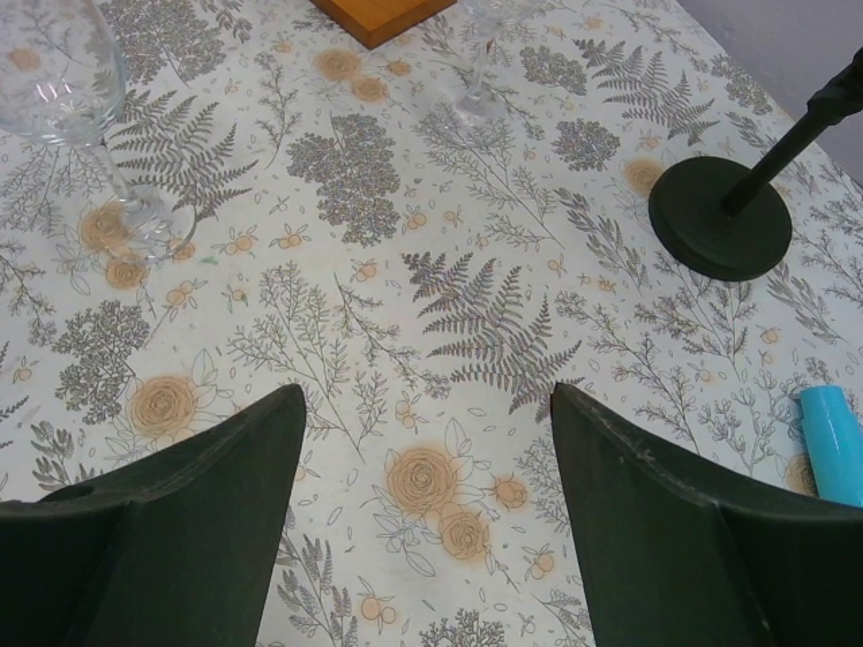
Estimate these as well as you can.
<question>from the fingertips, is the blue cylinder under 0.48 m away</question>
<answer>yep</answer>
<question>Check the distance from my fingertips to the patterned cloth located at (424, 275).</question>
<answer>around 0.25 m</answer>
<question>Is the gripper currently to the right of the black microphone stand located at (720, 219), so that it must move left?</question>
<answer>nope</answer>
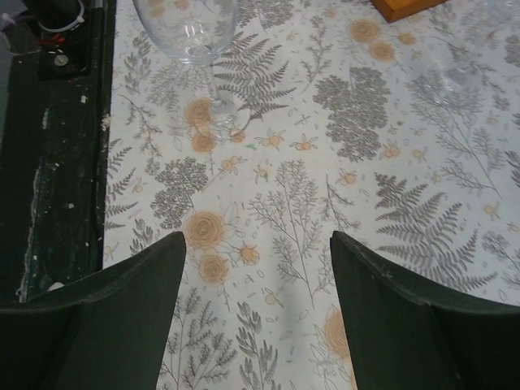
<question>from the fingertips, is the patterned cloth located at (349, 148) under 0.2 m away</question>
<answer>nope</answer>
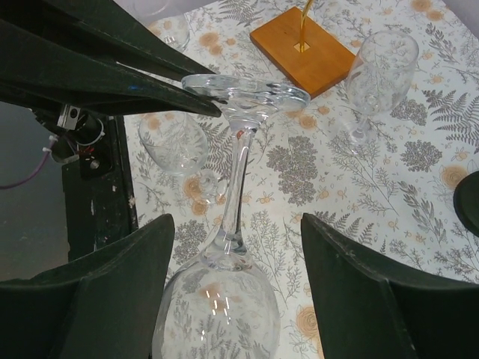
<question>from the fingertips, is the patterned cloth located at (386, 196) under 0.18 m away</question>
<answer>nope</answer>
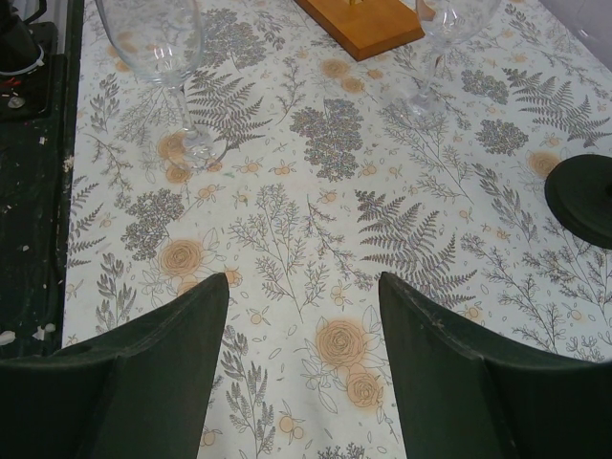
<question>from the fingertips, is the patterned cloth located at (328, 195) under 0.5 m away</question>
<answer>yep</answer>
